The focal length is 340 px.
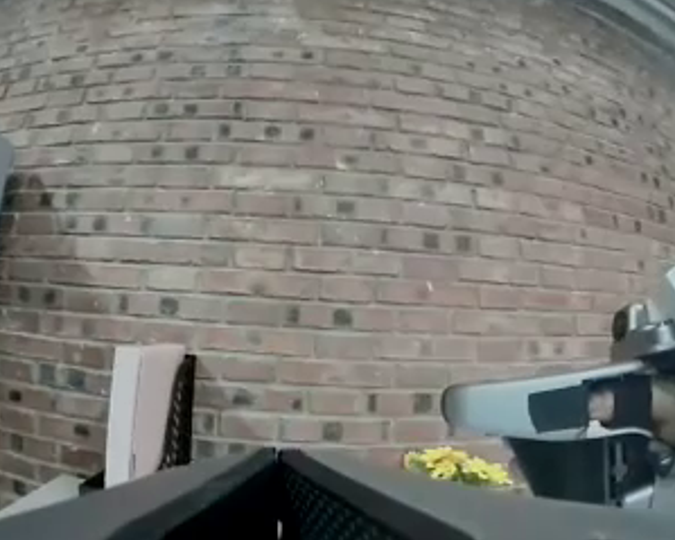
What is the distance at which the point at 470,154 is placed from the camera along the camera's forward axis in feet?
2.713

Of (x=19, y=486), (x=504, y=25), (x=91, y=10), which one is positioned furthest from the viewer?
(x=504, y=25)

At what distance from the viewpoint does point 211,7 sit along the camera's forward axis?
77.9 cm

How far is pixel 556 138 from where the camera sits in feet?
2.956

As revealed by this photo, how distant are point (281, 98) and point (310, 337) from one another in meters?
0.559

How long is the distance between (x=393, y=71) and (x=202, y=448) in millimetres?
1002

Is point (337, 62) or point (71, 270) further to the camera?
point (337, 62)

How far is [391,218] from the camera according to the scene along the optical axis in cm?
75.6

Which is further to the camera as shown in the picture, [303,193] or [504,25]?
[504,25]

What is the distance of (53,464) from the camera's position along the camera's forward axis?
0.517m

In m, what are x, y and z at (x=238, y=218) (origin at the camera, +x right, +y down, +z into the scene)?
(-0.207, -0.112, 0.692)

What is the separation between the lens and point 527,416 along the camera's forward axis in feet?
0.460

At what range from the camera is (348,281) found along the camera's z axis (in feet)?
2.340

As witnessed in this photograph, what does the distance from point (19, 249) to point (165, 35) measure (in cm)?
67.8

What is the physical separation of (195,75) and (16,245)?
0.604m

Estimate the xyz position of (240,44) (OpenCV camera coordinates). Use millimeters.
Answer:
(-228, -591, 770)

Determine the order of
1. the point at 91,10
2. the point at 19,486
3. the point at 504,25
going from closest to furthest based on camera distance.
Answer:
the point at 19,486, the point at 91,10, the point at 504,25

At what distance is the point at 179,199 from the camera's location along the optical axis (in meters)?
0.675

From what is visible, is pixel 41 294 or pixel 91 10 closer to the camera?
pixel 41 294

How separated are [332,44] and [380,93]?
0.192m

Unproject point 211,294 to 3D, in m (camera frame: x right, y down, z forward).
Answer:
(-0.255, 0.050, 0.655)

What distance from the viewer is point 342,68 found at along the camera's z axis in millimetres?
806

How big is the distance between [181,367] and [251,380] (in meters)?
0.146
